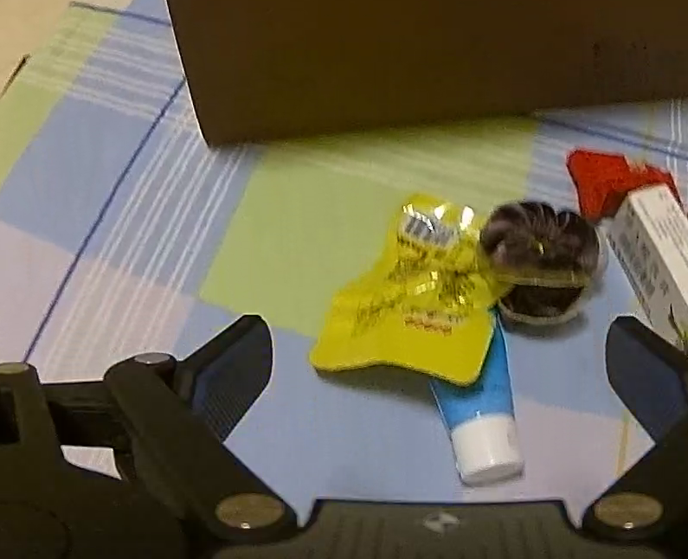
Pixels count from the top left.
**What's the distance between the spot at (25, 255) and the spot at (593, 194)? (Unit: millimeters)**
318

**Is the spot at (530, 18) more in the foreground than the spot at (279, 124)? (yes/no)**
yes

**Tell me the distance from the viewpoint to the spot at (593, 194). (Unit: millimeters)**
333

**Of the spot at (558, 468) and the spot at (25, 255), which one is farther from the camera?**
spot at (25, 255)

**So is the spot at (333, 400) further from the camera than 700mm, would you say? (yes/no)**
no

**The spot at (392, 232) is how far from the camera? (Unit: millimeters)**
331

